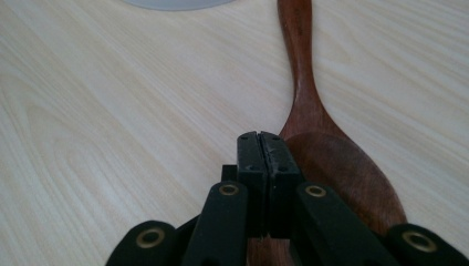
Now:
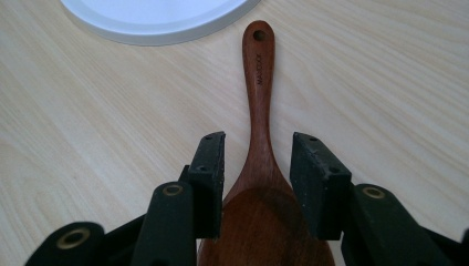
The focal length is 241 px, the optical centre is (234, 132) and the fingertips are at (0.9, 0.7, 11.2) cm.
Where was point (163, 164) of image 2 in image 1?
[199, 120]
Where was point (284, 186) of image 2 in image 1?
[337, 131]
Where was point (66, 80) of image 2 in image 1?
[97, 45]
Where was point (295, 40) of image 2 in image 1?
out of view
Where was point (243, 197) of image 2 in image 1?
[293, 143]
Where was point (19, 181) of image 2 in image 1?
[50, 140]
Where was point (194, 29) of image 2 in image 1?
out of view
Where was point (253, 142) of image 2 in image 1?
[298, 91]
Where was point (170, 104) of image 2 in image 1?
[204, 63]
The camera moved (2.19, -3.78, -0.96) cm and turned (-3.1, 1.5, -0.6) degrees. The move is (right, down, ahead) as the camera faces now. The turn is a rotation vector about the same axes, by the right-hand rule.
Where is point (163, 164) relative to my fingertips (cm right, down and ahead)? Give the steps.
In image 1: (199, 120)
Lens distortion: small
Without the rotation = (199, 120) rotated by (3.1, -1.5, 0.6) degrees = (193, 106)
Parallax in y = 106 - 164 = -58 px
Pixels from centre = 106 - 132 = -26 px
Depth = (focal length * move down - pixels from centre * move ahead) / parallax = (241 * (-3.78) - (-26) * (-0.96)) / (-58) = (-910.98 - 24.96) / (-58) = -935.94 / (-58) = 16.1 cm
Right of the camera = (x - centre x) * depth / focal length = (163 - 234) * 16.1 / 241 = -4.7 cm
Down from the camera = (y - centre y) * depth / focal length = (164 - 132) * 16.1 / 241 = 2.1 cm
Offset = (right, down, depth) - fingertips = (-4.7, 2.1, 16.1) - (0.9, 0.7, 11.2) = (-5.6, 1.4, 4.9) cm
Between the fingers? no
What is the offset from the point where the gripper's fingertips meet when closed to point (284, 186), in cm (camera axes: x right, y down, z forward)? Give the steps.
In image 1: (337, 131)
Lens distortion: small
Without the rotation = (337, 131) rotated by (3.1, -1.5, 0.6) degrees = (330, 119)
Parallax in y = 119 - 186 = -67 px
Pixels from centre = 119 - 132 = -13 px
Depth = (focal length * move down - pixels from centre * move ahead) / parallax = (241 * (-3.78) - (-13) * (-0.96)) / (-67) = (-910.98 - 12.48) / (-67) = -923.46 / (-67) = 13.8 cm
Right of the camera = (x - centre x) * depth / focal length = (284 - 234) * 13.8 / 241 = 2.9 cm
Down from the camera = (y - centre y) * depth / focal length = (186 - 132) * 13.8 / 241 = 3.1 cm
Offset = (right, down, depth) - fingertips = (2.9, 3.1, 13.8) - (0.9, 0.7, 11.2) = (2.0, 2.4, 2.6) cm
Between the fingers? no
